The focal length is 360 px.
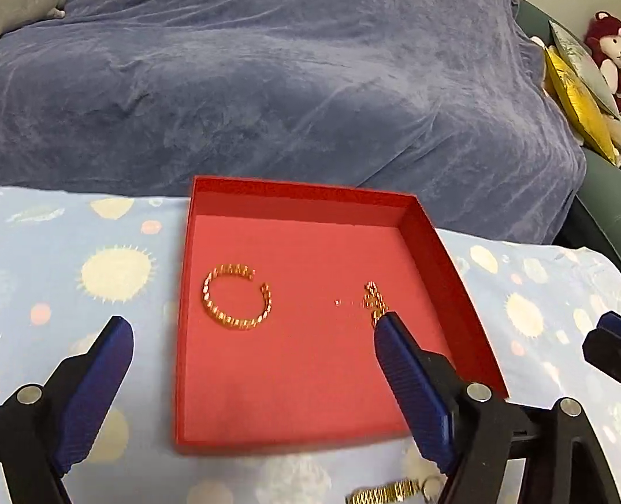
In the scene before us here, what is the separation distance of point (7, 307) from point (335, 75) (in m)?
0.77

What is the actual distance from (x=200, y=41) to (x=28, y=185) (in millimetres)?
567

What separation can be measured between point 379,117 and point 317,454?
71.0 centimetres

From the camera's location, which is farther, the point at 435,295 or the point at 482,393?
the point at 435,295

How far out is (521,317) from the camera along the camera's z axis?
0.38 metres

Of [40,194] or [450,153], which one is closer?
[40,194]

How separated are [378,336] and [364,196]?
27.3cm

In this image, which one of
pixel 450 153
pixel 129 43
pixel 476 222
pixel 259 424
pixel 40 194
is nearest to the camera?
pixel 259 424

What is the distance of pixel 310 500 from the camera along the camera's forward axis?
200mm

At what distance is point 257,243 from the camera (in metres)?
0.35

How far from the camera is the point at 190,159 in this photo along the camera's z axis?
73.0 cm

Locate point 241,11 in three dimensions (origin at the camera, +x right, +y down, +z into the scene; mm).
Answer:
(-178, -695, 854)

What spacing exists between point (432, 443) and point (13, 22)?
3.834 feet

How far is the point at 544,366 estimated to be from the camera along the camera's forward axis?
330mm

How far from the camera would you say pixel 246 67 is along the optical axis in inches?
26.99

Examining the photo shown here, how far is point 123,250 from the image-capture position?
0.29m

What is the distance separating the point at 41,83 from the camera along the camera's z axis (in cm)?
55.1

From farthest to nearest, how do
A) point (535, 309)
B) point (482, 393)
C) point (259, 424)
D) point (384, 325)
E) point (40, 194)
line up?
point (535, 309) > point (40, 194) > point (259, 424) > point (384, 325) > point (482, 393)

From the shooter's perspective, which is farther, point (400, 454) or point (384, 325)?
point (400, 454)

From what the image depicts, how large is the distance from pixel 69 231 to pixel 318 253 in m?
0.25

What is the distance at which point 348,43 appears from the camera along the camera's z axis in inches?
36.68

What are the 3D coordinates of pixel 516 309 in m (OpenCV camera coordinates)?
(0.253, 0.072, 0.382)

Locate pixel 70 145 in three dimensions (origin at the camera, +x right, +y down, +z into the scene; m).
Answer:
(-0.536, -0.239, 0.650)
